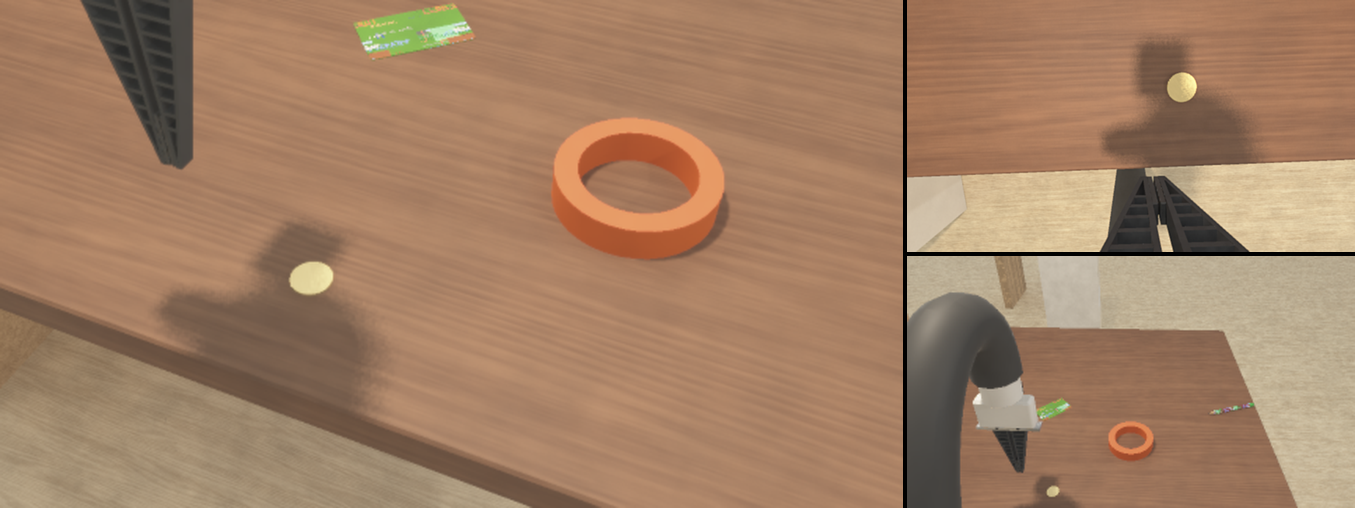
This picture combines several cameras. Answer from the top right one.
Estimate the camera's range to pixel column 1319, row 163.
98.6 centimeters
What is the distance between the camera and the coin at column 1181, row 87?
23.3 centimeters
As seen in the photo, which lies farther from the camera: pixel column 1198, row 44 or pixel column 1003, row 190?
pixel column 1003, row 190
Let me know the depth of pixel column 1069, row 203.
101.4 centimeters
